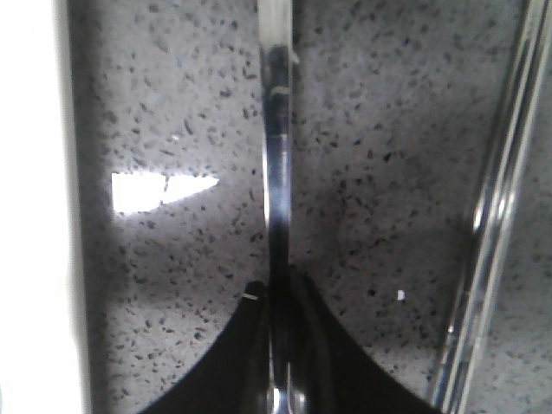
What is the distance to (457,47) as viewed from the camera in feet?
0.37

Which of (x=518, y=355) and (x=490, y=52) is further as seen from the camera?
(x=518, y=355)

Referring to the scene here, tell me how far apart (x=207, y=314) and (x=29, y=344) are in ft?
0.18

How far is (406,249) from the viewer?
0.13 meters

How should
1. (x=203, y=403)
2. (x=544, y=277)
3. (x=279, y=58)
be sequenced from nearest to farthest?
1. (x=203, y=403)
2. (x=279, y=58)
3. (x=544, y=277)

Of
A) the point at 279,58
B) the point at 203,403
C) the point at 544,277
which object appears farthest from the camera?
the point at 544,277

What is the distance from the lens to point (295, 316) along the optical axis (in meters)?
0.10

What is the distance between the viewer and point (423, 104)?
4.55 inches

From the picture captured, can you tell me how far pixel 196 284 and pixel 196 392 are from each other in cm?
6.3

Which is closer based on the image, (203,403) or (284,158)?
(203,403)

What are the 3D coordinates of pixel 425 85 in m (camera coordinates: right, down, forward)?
(0.040, -0.033, 0.114)

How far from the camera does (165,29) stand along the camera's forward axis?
10.8 cm

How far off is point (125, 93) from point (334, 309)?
3.41 inches

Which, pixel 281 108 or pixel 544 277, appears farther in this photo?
pixel 544 277

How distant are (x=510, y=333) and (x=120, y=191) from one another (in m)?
0.13

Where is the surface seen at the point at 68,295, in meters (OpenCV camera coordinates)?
(-0.059, 0.025, 0.123)

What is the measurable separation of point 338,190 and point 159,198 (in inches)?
2.00

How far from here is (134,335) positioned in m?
0.13

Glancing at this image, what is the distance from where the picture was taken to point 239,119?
0.12m

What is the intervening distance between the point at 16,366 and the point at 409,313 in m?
0.12

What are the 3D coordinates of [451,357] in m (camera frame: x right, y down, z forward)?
(0.056, 0.048, 0.138)

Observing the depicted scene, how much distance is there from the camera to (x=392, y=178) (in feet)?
0.40

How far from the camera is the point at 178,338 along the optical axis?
0.439 feet
